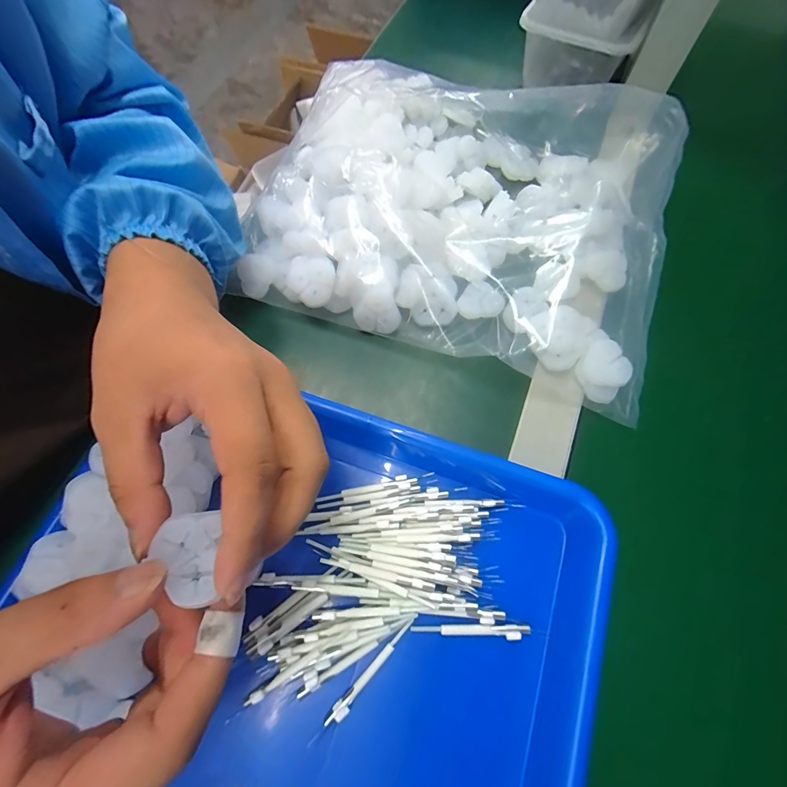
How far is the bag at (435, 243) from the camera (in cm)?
32.2
